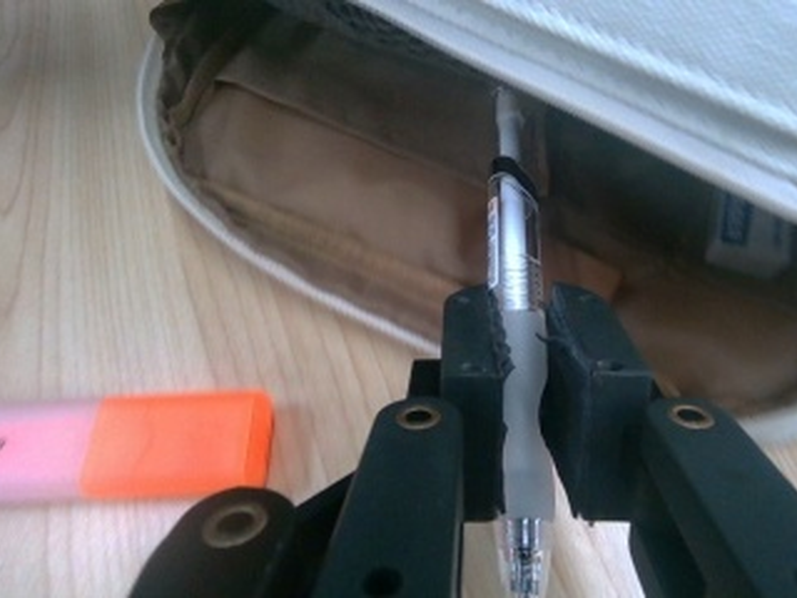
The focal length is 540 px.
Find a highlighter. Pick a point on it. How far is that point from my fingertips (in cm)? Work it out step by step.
Where the fingertips would meet: pixel (515, 329), depth ≈ 11.2 cm
Highlighter: pixel (148, 444), depth ≈ 12.6 cm
Ahead = object depth − fingertip depth = 12.6 − 11.2 = 1.4 cm
Right of the fingertips ≈ -8.5 cm
Down from the fingertips ≈ 2.8 cm
Distance = √(ahead² + right² + down²) = √(1.4² + (-8.5)² + 2.8²) = 9.1 cm
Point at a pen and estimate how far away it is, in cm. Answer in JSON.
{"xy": [514, 280], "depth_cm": 9.5}
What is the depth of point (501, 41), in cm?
9.4
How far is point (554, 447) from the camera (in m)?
0.082
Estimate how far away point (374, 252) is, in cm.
15.5
